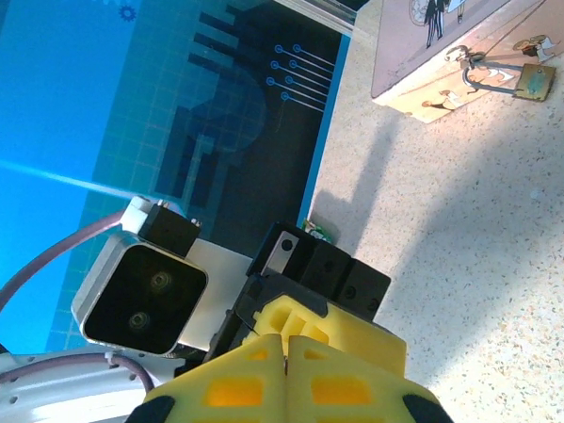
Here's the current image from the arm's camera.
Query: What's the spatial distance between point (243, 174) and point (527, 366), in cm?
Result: 60.0 centimeters.
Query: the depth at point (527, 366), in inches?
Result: 11.3 inches.
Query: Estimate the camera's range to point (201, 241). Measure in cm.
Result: 17.9 centimeters.
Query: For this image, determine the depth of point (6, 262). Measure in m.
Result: 0.628 meters.
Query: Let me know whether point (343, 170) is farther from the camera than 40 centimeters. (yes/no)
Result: Yes.
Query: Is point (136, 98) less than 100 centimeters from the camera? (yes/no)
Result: Yes.
